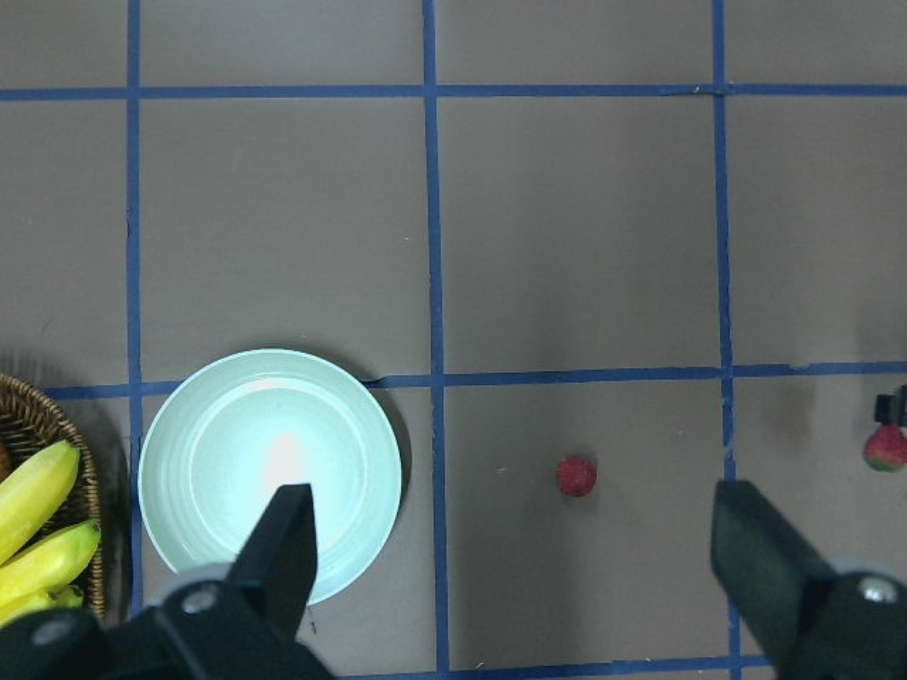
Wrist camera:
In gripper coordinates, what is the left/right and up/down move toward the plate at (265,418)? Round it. 17 cm to the left, 10 cm down
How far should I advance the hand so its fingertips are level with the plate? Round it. 34 cm
